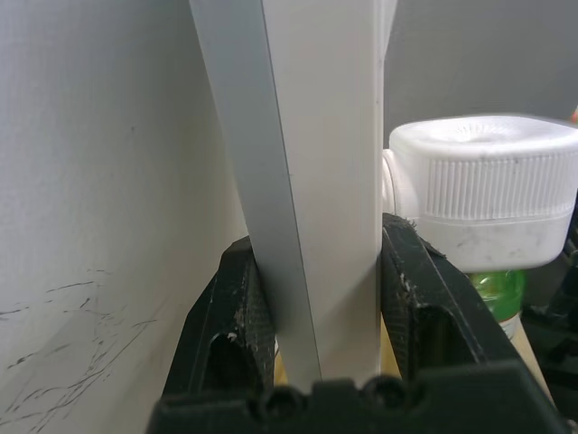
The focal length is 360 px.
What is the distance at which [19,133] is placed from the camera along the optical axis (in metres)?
0.070

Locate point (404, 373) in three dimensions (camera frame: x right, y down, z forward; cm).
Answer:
(2.2, 3.0, 6.7)

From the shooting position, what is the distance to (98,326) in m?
0.094

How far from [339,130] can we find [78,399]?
3.71 inches

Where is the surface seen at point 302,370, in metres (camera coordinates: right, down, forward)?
(0.004, 0.040, 0.093)

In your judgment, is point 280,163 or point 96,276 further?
point 96,276

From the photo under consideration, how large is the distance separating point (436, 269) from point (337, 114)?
3.5 centimetres

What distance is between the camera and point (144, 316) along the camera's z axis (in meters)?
0.107

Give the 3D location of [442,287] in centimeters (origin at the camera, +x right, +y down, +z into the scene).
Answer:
(2.8, 1.3, 6.4)

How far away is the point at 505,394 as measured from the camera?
0.177 feet

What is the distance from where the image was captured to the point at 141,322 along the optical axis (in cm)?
10.6

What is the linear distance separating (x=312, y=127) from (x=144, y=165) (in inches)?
2.20

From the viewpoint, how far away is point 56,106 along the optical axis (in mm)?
76

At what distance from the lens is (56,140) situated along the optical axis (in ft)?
0.252

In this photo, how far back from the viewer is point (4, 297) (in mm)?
72

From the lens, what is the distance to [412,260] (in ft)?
0.228

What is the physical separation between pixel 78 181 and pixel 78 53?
0.028 m

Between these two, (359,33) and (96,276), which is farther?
(96,276)

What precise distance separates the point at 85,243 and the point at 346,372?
0.240 ft

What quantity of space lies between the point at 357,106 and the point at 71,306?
0.264 feet

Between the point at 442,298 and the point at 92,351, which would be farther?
the point at 92,351
